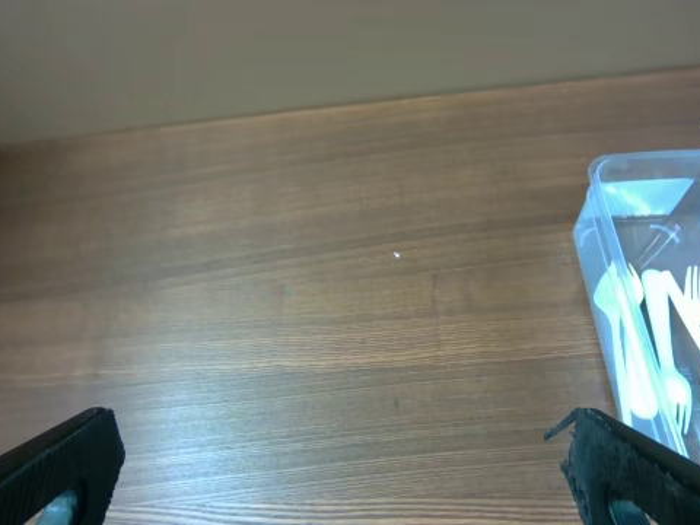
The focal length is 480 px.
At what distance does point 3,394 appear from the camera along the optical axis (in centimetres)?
50.1

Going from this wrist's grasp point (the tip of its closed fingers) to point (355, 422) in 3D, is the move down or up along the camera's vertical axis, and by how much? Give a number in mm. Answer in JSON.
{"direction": "down", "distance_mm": 116}

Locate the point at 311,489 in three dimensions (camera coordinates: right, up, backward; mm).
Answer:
(-34, -201, -418)

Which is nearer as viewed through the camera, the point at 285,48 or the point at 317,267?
the point at 317,267

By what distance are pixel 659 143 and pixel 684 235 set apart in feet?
0.449

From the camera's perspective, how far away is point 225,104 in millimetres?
666

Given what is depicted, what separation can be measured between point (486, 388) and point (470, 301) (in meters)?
0.092

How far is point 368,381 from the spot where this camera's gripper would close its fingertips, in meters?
0.377

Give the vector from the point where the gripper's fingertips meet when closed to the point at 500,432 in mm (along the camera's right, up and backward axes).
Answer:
(137, -119, -329)

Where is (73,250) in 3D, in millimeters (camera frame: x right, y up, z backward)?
(-350, 16, -594)

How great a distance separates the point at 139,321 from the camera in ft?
1.733

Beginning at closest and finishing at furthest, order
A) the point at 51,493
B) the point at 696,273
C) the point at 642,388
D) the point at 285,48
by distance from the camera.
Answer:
the point at 51,493, the point at 642,388, the point at 696,273, the point at 285,48

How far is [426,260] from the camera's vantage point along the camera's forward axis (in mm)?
525

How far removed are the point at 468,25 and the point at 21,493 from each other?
0.630 meters

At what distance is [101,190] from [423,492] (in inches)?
21.75

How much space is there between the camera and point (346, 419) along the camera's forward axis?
0.446m

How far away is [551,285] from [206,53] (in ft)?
1.631

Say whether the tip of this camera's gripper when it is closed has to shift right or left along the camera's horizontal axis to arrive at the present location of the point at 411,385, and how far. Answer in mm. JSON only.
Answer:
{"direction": "right", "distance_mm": 61}

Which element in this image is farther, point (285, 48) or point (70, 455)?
point (285, 48)

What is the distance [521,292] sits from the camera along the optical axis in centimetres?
49.2

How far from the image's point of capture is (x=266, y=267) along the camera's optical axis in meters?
0.545

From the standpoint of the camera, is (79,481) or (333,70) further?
(333,70)

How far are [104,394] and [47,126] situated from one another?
43.5 cm

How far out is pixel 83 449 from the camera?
0.082 meters

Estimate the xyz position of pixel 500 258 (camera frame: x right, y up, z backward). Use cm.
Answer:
(16.4, 0.4, -51.5)

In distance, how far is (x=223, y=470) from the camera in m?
0.436

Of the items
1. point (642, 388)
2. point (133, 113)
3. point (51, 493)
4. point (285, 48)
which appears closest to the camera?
point (51, 493)
